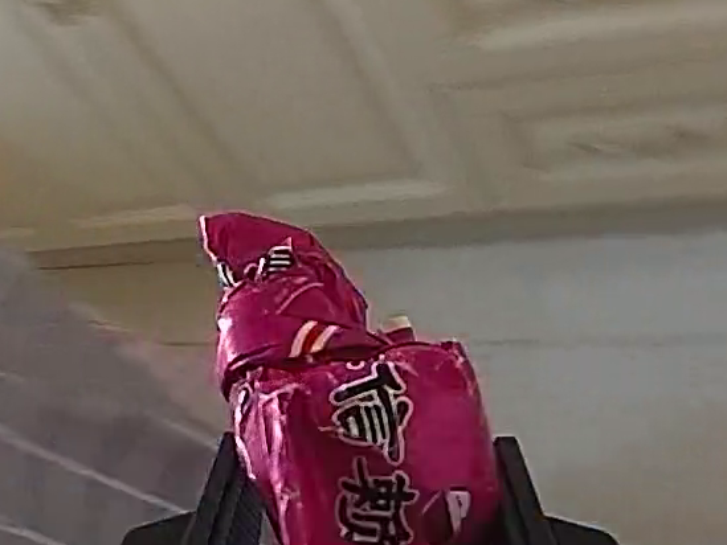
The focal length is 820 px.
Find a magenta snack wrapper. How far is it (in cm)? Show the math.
Position in the image: (362, 430)
Edge pixels: (263, 494), (483, 413)
Size in pixels = sqrt((483 - 263)^2 + (494 - 413)^2) = 234 px
Actual size ≈ 3.1 cm
Distance = focal length * actual size / size in pixels = 820 * 3.1 / 234 = 10.9 cm
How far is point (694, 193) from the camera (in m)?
0.938
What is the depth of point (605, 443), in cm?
90.0
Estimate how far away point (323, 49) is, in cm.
90.1
